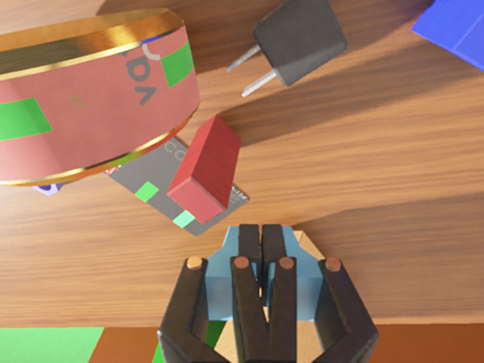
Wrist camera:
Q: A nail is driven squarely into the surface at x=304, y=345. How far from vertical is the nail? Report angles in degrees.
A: 65
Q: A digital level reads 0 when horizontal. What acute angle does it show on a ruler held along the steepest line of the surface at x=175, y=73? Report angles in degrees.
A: 75
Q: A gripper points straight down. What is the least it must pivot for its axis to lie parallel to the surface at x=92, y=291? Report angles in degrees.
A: 90
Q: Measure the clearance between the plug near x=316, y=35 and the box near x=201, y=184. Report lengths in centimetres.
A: 2
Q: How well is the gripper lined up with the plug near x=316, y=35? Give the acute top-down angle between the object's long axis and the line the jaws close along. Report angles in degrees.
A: 36
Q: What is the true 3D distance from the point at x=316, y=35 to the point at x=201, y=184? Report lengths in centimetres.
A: 7
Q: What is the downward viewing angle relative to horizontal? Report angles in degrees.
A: 53
